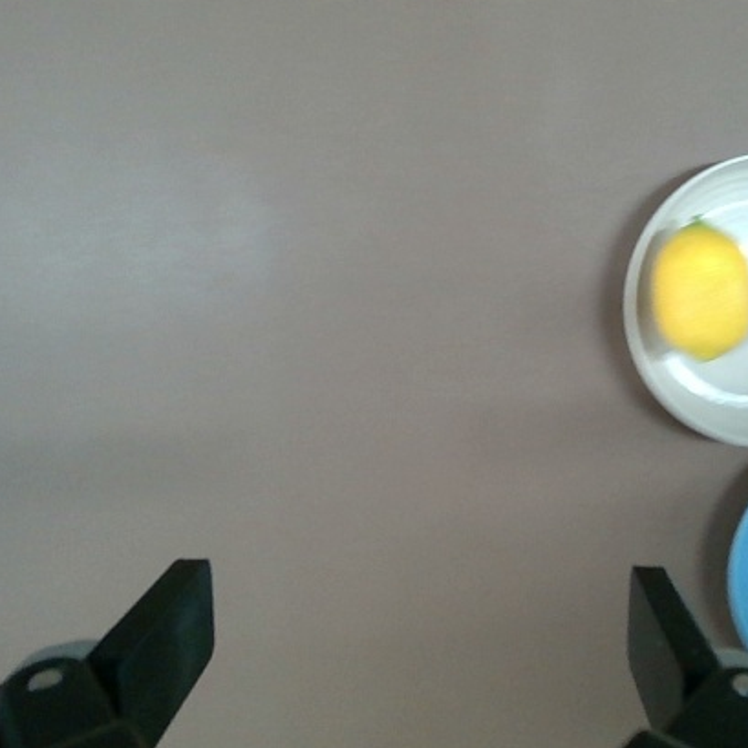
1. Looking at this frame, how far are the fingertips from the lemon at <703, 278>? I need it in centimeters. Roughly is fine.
32
